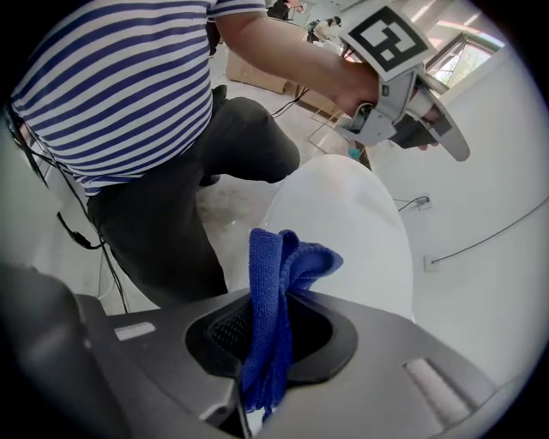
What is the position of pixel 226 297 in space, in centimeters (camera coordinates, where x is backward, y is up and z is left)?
(-7.7, -5.2, 3.3)

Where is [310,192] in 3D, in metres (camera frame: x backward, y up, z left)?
(-0.187, 0.043, -0.053)

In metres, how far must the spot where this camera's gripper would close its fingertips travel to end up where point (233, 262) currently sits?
0.465

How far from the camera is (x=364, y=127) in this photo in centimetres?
11.5

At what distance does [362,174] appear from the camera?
24.0cm

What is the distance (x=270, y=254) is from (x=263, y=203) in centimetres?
55.1

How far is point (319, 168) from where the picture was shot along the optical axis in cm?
20.5

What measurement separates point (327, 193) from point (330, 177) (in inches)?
1.36

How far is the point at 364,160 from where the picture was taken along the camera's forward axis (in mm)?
963

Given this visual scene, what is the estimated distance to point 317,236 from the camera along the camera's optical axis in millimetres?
174

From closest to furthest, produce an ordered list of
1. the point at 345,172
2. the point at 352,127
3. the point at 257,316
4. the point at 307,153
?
the point at 257,316 < the point at 352,127 < the point at 345,172 < the point at 307,153

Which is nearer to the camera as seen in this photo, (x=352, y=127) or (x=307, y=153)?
(x=352, y=127)

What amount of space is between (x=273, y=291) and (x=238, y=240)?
19.42 inches

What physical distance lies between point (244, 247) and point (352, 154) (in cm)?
116.3

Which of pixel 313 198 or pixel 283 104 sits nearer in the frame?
pixel 313 198

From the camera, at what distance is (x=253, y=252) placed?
8.4cm

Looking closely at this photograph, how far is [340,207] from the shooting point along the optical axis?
0.200m

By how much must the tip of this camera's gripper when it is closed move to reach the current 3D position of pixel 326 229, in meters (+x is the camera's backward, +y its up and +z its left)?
(-0.074, 0.041, -0.082)

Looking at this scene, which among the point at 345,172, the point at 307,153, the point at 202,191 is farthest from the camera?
the point at 307,153

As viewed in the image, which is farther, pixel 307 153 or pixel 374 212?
pixel 307 153

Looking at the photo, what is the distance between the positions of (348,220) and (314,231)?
75 mm

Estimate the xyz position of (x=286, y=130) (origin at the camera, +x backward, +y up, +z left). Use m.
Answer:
(-0.805, 0.642, -0.081)

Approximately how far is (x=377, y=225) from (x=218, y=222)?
55.5cm

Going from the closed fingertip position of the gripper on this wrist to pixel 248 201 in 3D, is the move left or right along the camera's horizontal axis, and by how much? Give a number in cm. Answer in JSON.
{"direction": "left", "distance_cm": 11.7}

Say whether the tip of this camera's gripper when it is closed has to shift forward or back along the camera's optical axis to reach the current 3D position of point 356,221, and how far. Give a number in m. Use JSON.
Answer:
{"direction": "forward", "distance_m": 0.097}

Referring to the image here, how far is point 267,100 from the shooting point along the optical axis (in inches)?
33.95

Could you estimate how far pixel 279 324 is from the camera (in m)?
0.080
